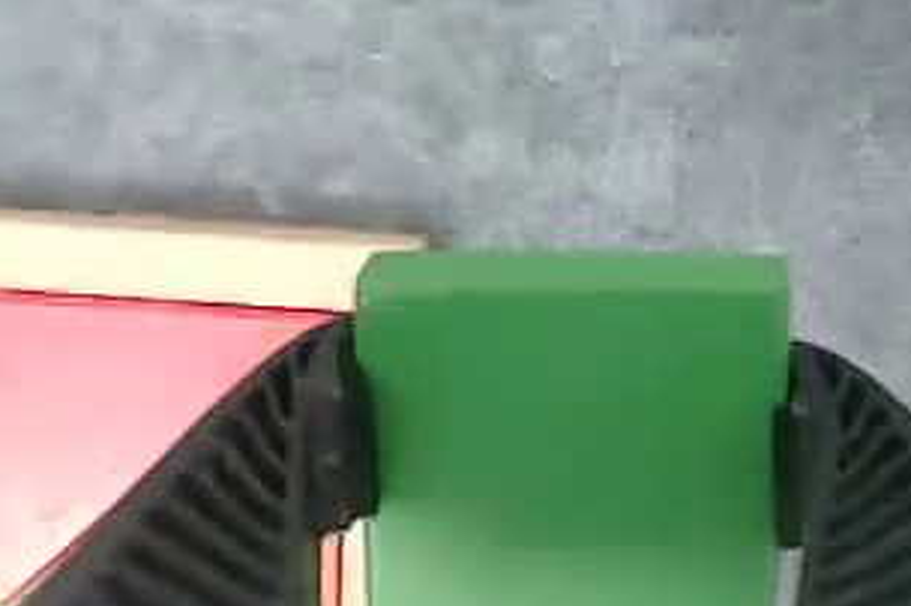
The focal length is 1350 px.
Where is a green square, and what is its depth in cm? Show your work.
Location: (573, 400)
Edges: (382, 459), (768, 459)
Span in pixels = 768 - 382 = 386 px
Physical span ≈ 3.6 cm
Distance from the camera = focal length × physical span / span in pixels = 1350 × 3.6 / 386 = 12.6 cm
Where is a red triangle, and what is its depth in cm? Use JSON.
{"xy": [1, 415], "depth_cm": 19.7}
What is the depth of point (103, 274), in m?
0.191
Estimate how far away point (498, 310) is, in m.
0.123
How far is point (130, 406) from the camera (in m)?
0.198
